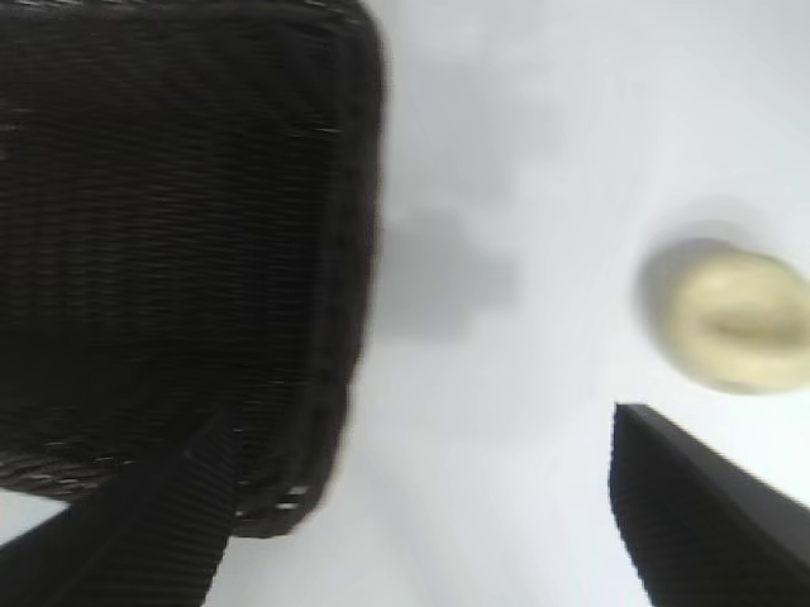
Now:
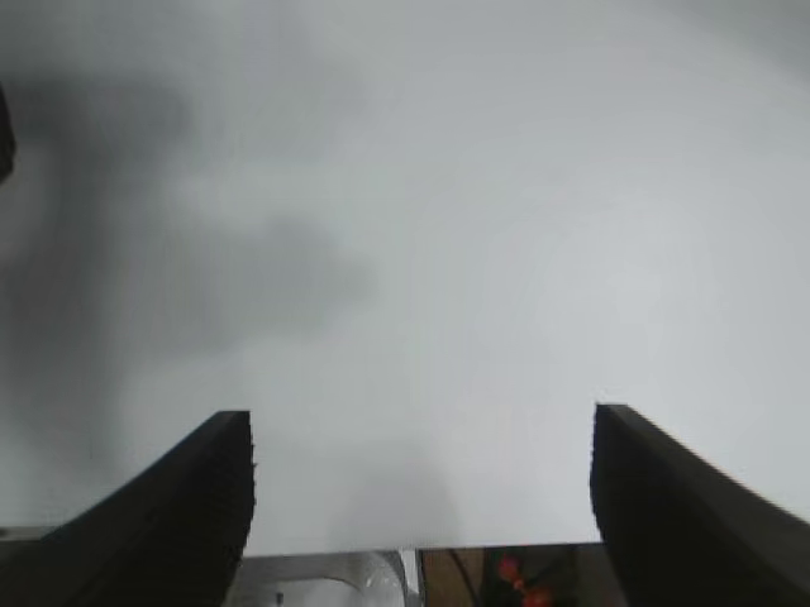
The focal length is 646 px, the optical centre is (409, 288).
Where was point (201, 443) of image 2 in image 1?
on the gripper
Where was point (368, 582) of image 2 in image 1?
out of view
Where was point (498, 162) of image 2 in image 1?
out of view
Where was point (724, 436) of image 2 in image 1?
out of view
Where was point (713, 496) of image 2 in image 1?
on the gripper
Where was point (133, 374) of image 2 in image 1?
out of view
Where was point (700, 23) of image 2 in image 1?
out of view
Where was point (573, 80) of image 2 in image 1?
out of view
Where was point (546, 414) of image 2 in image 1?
out of view
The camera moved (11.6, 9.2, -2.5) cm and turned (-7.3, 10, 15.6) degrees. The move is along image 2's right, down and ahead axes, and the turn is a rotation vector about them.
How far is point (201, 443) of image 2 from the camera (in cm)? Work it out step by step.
Same point in image 1: it moves with the camera, so can't triangulate
Depth ≈ 10.3 cm
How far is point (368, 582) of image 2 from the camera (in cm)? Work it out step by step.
Same point in image 1: out of view, so can't triangulate
Depth ≈ 52.7 cm
